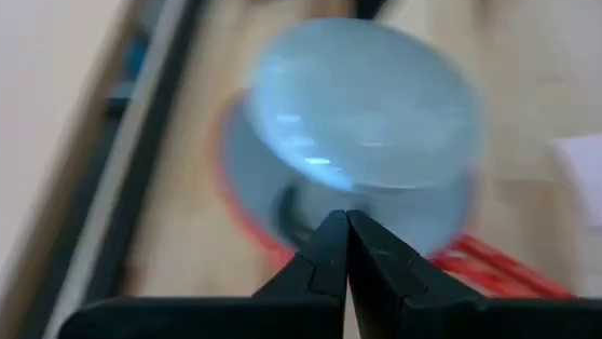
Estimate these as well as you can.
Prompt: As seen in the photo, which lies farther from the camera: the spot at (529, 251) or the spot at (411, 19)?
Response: the spot at (411, 19)

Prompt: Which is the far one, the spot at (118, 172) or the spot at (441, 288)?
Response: the spot at (118, 172)

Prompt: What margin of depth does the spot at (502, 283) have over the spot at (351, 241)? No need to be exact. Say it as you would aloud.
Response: one hundred sixty millimetres

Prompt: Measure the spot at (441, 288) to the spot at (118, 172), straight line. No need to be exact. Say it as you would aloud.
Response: two hundred ninety-seven millimetres

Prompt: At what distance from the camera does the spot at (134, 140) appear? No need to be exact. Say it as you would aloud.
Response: three hundred eight millimetres

